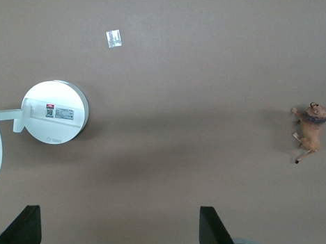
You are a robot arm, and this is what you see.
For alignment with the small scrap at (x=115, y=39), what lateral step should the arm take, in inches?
left: 1.3
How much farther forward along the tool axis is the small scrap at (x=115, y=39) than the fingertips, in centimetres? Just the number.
35.3
